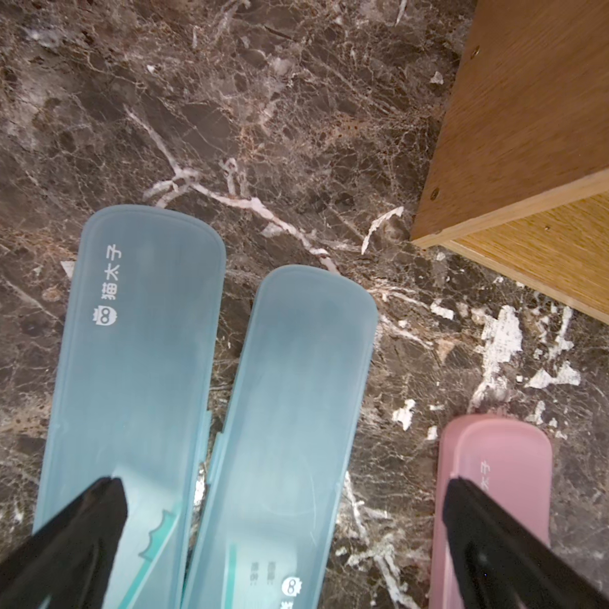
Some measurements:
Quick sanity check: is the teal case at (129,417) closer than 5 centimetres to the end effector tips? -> No.
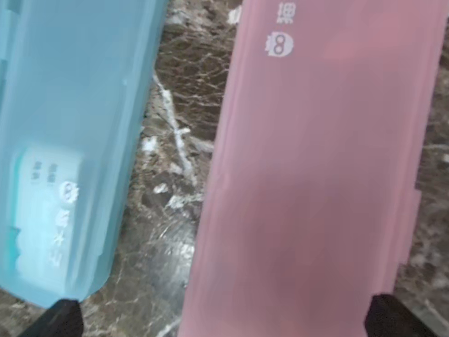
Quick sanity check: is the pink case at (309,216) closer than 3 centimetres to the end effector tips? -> No.
